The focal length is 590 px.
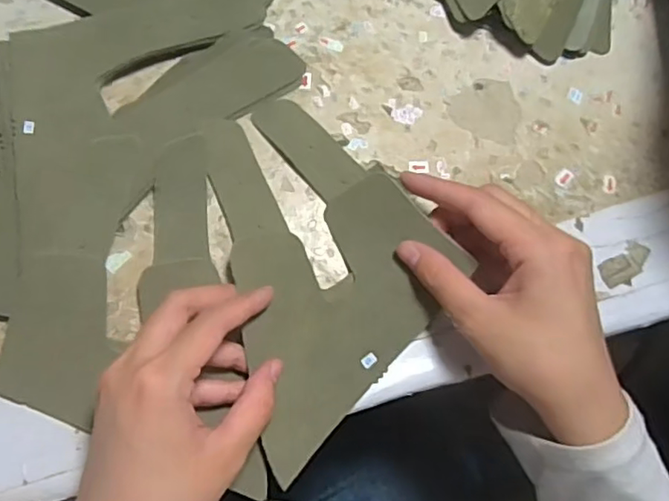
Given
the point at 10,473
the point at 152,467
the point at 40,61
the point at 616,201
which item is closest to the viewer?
the point at 152,467

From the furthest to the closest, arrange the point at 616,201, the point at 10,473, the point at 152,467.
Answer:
the point at 616,201
the point at 10,473
the point at 152,467

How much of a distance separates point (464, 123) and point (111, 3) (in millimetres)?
226

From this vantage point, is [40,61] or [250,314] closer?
[250,314]

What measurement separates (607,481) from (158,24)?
0.323 metres

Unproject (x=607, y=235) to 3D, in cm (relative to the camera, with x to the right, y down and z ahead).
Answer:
(15.0, -1.0, 35.8)

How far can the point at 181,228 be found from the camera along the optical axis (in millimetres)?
323

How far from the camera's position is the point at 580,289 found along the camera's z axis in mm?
284

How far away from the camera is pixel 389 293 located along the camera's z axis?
0.328m

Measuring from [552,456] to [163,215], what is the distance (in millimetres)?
226

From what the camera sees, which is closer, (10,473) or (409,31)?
(10,473)

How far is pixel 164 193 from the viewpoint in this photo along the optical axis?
0.321 metres

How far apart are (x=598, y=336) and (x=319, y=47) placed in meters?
0.220

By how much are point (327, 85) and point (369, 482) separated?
1.005ft

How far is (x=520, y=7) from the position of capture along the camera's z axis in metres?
0.363

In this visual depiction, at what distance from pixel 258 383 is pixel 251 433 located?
2.4 centimetres

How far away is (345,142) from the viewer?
350 millimetres

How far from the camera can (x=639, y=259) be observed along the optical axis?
1.168 ft

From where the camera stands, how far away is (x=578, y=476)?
0.952 feet

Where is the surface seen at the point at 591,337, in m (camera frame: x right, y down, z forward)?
(0.109, 0.036, 0.280)

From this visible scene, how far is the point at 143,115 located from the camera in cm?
33.0

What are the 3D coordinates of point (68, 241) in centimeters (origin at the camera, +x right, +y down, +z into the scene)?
(-14.2, -0.5, 30.2)

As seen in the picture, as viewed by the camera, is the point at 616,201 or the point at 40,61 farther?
the point at 616,201
